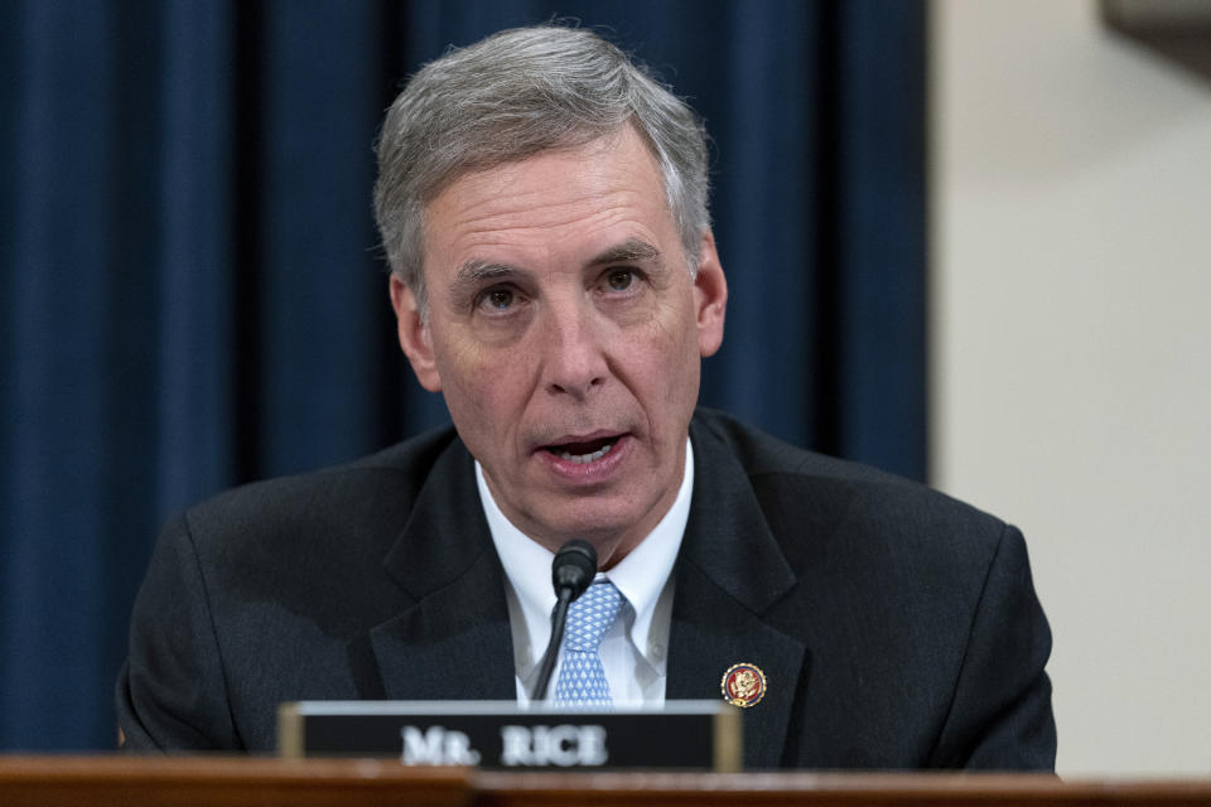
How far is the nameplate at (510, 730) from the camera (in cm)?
248.8
